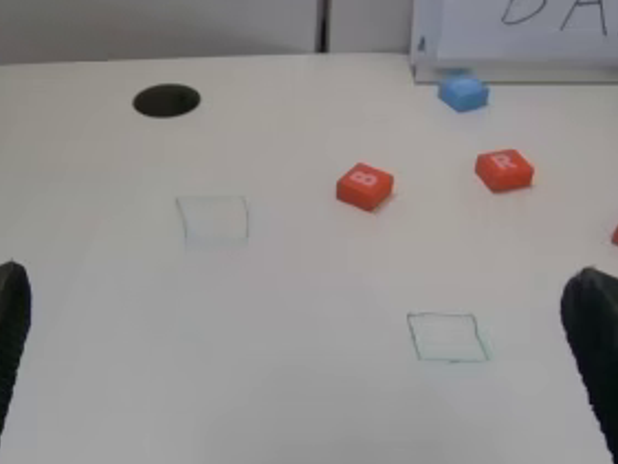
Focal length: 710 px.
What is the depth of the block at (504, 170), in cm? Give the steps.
Actual size: about 3.6 cm
Endpoints: (478, 175), (530, 166)
Size in the image = sqrt((530 - 478)^2 + (175 - 166)^2) = 53 px
Depth = focal length * actual size / size in the image = 710 * 3.6 / 53 = 48.2 cm
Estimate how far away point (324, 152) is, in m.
0.558
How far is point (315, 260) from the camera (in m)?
0.468
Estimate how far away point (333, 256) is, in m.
0.471
